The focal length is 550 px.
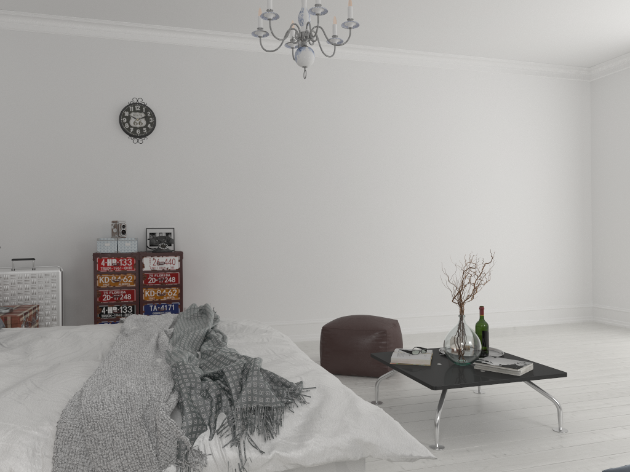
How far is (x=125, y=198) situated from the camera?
5037mm

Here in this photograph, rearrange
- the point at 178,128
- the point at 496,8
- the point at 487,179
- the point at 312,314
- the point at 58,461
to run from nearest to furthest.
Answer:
the point at 58,461 < the point at 496,8 < the point at 178,128 < the point at 312,314 < the point at 487,179

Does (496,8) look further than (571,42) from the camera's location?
No

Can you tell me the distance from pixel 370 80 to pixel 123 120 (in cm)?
252

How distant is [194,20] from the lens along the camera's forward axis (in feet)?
16.2

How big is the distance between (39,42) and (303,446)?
4.57 m

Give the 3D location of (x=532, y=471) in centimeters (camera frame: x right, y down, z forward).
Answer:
(98, 106, 245)

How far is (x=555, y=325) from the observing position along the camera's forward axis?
630 cm

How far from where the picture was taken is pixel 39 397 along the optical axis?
1807 mm

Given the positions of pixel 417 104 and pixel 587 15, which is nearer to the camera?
pixel 587 15

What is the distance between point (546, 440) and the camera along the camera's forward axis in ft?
9.18

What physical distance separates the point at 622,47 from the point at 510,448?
4.90m

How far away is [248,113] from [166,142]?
2.77ft

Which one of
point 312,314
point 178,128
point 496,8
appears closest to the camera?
point 496,8

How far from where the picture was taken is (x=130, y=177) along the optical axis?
5.05m

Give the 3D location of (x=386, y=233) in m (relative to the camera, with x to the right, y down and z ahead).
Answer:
(0.75, -0.02, 5.80)

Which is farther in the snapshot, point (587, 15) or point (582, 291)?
point (582, 291)

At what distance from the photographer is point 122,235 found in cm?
484

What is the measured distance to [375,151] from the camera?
18.9 feet

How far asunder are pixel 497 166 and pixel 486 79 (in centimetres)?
98

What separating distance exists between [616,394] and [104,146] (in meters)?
4.55

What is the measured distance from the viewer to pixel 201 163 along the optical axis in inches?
206

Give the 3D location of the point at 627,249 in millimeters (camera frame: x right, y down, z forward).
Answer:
(3486, 155, 6091)
